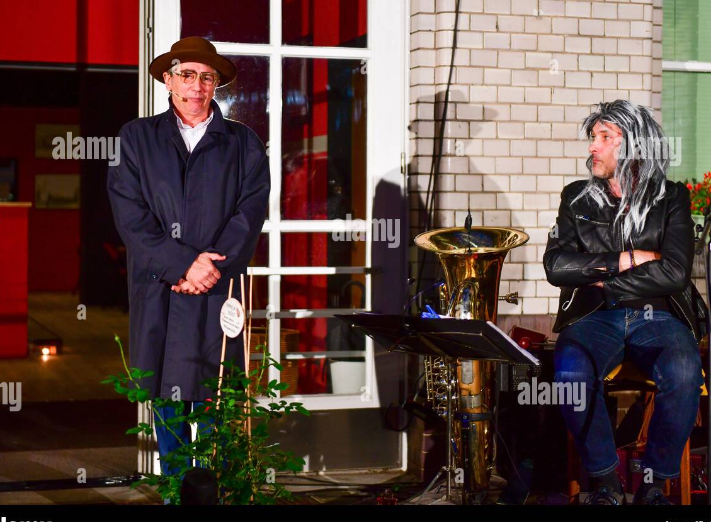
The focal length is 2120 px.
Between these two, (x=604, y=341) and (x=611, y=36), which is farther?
(x=611, y=36)

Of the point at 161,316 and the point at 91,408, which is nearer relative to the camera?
the point at 161,316

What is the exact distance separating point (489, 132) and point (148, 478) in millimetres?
4432

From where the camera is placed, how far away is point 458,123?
417 inches

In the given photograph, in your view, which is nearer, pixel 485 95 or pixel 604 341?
pixel 604 341

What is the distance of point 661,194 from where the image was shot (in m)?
8.92

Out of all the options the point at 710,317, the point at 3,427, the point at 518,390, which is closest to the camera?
the point at 710,317

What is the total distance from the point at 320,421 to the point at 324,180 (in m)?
1.21

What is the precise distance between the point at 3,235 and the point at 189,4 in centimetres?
923

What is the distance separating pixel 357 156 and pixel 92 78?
62.5 feet

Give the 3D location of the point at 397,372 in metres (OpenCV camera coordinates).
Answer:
(0.21, 0.57, 10.85)

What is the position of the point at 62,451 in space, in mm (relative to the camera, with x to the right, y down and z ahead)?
(-1643, 1066, 11860)

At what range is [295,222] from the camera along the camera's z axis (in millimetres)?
10533

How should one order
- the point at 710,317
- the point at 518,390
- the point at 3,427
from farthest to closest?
the point at 3,427
the point at 518,390
the point at 710,317

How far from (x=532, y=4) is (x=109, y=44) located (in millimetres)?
11860

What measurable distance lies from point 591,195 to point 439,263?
162 centimetres

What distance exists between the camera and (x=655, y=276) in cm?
860

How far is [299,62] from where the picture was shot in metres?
10.5

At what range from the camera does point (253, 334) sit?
10.4m

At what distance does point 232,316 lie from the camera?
7881mm

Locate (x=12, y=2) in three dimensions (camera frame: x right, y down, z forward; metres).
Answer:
(-3.39, -2.56, 20.97)

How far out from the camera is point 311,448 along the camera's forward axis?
35.0 ft

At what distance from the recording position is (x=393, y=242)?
1076cm
